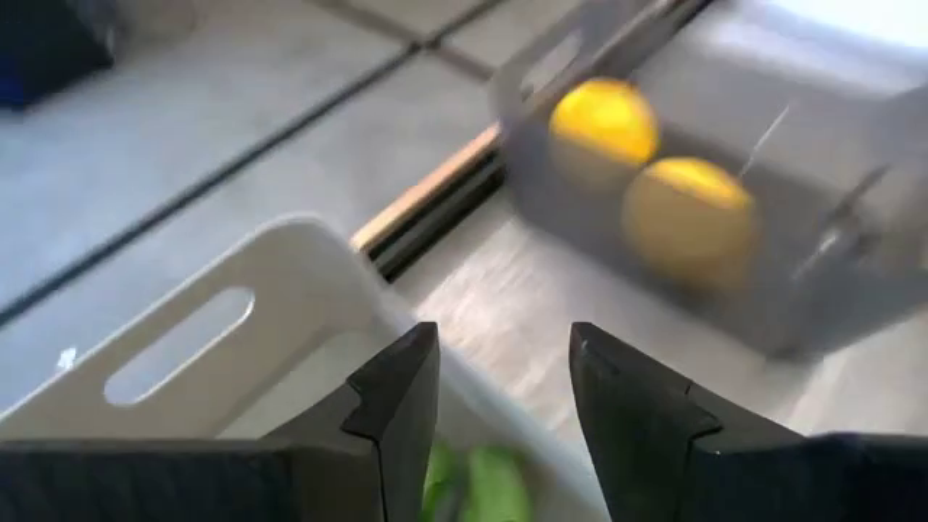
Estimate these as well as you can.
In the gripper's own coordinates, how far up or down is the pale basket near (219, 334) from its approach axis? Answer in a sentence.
In the gripper frame, the vertical correction needed to align with the pale basket near (219, 334) is 36 mm down.
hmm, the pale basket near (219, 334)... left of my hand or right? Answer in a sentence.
From the hand's current position, the pale basket near (219, 334) is to the left.
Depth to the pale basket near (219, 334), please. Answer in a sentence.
Seen from the camera, the pale basket near (219, 334) lies at a depth of 190 mm.
